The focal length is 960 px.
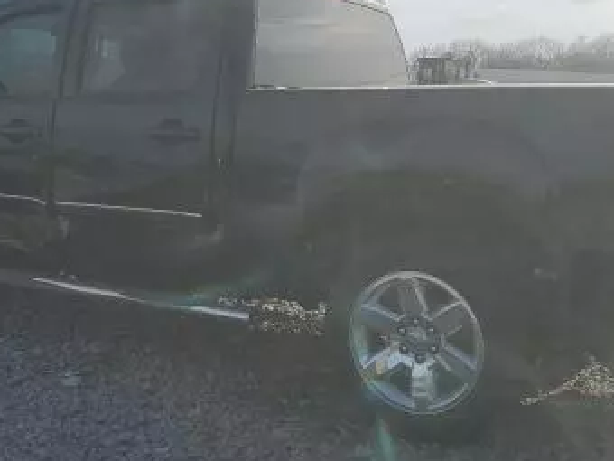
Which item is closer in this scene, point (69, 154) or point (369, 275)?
point (369, 275)

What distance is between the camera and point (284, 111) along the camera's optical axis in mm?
4598

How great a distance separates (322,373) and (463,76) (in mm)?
4246

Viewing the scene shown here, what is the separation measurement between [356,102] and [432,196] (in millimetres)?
552

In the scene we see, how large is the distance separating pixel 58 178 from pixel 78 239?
0.36m

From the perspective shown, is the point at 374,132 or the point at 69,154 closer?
the point at 374,132

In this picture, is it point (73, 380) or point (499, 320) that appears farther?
point (73, 380)

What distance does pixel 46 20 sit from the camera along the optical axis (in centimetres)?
563

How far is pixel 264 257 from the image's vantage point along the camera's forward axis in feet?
15.7

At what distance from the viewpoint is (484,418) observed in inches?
165

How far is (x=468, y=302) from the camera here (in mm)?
4185

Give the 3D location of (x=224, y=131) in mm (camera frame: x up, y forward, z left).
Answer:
(493, 4775, 408)

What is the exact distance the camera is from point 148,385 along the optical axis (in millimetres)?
4985

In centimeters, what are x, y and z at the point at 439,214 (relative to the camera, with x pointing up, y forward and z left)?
(7, 428, -59)

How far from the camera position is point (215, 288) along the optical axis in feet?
16.5

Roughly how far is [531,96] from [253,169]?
55.5 inches

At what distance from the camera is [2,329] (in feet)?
19.6

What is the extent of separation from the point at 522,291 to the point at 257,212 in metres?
1.37

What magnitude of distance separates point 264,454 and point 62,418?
40.6 inches

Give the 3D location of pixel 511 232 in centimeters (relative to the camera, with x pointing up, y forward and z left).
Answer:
(-1, 413, -88)

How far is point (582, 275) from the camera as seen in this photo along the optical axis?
394 centimetres
